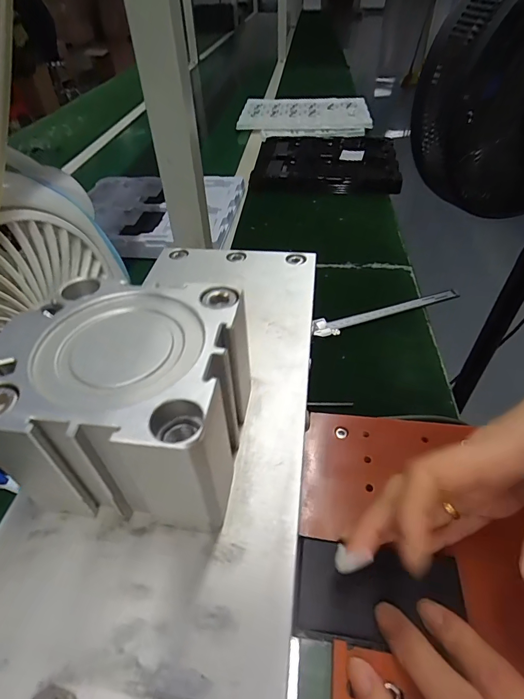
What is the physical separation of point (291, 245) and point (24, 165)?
472mm

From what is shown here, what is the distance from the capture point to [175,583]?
0.093 meters

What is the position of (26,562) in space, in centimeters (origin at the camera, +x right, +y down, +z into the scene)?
(-5.8, 5.3, 9.7)

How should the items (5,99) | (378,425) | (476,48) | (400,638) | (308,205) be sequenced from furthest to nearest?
(308,205)
(476,48)
(378,425)
(5,99)
(400,638)

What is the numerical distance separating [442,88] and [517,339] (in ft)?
1.451

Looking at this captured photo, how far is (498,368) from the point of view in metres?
0.765

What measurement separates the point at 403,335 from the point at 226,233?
13.59 inches

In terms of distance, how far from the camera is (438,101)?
0.587 m

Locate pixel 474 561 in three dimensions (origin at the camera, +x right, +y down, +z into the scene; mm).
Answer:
(112, 112, 208)

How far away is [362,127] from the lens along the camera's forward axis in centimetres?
110.2

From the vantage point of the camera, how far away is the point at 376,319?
53.1 centimetres

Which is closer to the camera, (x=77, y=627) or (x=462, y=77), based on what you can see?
(x=77, y=627)

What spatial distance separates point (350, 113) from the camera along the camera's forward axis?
1.166m

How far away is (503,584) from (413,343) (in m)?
0.336

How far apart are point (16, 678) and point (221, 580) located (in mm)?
45

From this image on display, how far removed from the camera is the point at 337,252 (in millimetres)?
684

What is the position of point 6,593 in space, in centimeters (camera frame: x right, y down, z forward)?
(-6.0, 5.8, 9.3)

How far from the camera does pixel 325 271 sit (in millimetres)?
626

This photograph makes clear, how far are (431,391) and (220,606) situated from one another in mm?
412

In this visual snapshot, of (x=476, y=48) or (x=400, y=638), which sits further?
(x=476, y=48)

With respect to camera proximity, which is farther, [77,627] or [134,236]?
[134,236]

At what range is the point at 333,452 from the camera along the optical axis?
0.880 ft

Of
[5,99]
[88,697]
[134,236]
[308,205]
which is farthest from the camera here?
[308,205]
